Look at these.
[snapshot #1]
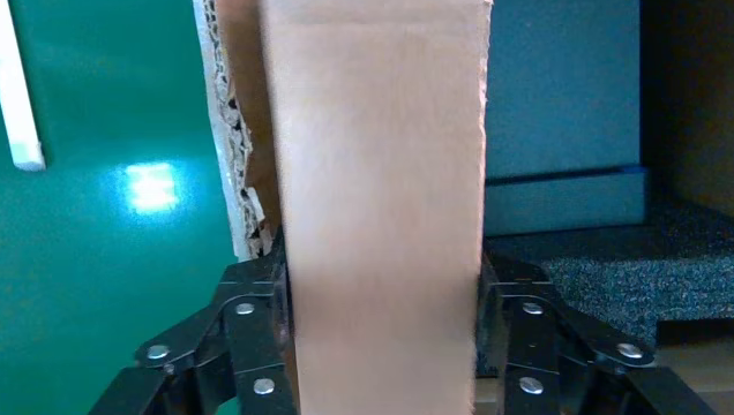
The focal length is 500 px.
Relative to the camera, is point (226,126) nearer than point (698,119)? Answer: yes
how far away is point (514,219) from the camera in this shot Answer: 15.7 inches
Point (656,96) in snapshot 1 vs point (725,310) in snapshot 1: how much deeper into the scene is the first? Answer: 5.7 inches
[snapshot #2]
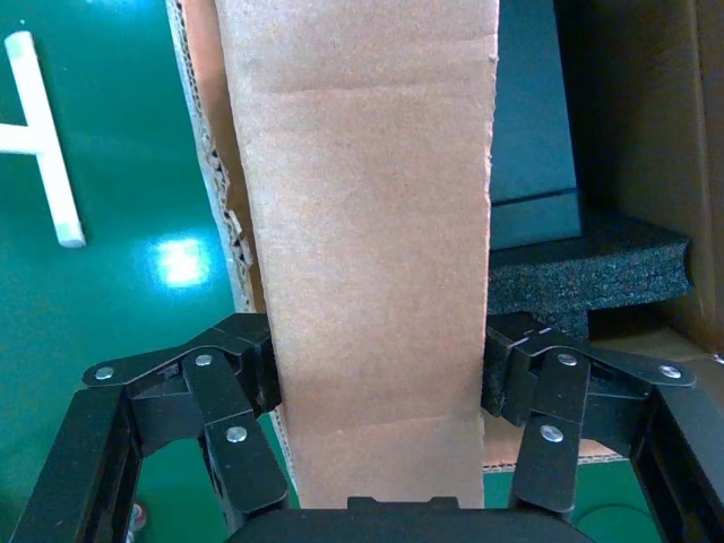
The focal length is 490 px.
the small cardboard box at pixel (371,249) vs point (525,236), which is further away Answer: point (525,236)
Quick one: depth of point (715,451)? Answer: 3.6 inches
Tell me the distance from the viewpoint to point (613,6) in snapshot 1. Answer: 15.0 inches
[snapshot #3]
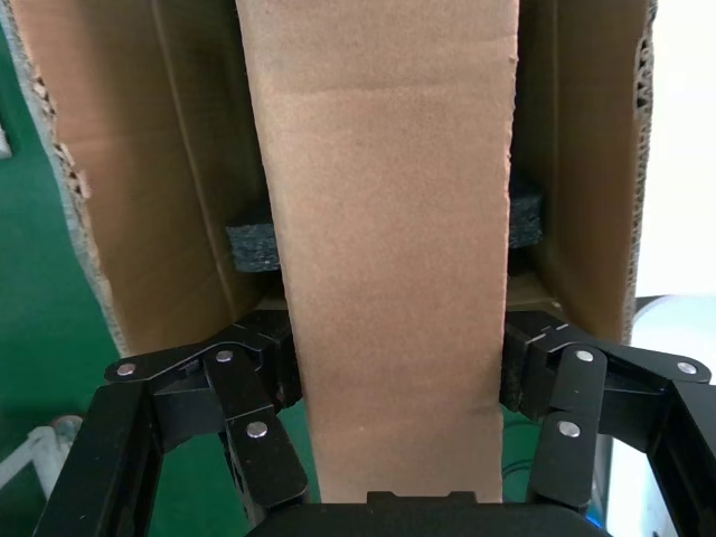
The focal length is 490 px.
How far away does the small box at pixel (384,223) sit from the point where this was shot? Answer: 4.5 inches
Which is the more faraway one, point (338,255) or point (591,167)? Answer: point (591,167)
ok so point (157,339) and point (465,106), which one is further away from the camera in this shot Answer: point (157,339)
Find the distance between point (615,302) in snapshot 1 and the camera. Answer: 12.7 inches
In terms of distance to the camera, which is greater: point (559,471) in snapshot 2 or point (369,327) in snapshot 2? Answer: point (369,327) in snapshot 2
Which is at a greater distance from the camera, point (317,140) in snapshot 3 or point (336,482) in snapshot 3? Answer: point (336,482) in snapshot 3
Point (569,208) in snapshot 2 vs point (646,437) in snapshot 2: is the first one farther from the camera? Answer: yes
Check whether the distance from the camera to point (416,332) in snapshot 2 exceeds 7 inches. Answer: no
